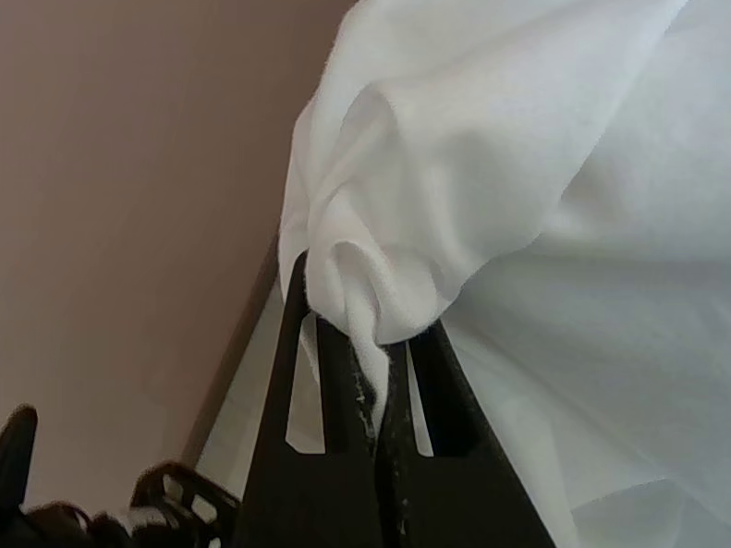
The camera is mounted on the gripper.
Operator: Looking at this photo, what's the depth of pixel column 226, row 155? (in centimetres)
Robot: approx. 97.4 centimetres
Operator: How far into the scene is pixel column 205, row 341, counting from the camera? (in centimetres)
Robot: approx. 107.0 centimetres
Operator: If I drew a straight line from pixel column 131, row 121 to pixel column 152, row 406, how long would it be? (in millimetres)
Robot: approx. 491 millimetres
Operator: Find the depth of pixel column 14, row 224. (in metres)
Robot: approx. 0.739 metres
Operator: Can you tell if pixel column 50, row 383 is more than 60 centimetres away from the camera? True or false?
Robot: true
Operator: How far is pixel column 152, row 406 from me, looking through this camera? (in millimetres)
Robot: approx. 1019 millimetres
